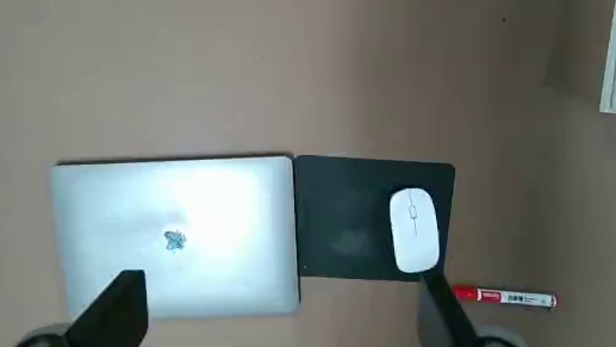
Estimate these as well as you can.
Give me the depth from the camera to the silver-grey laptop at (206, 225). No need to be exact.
roughly 0.59 m

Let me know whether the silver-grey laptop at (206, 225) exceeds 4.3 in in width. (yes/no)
yes

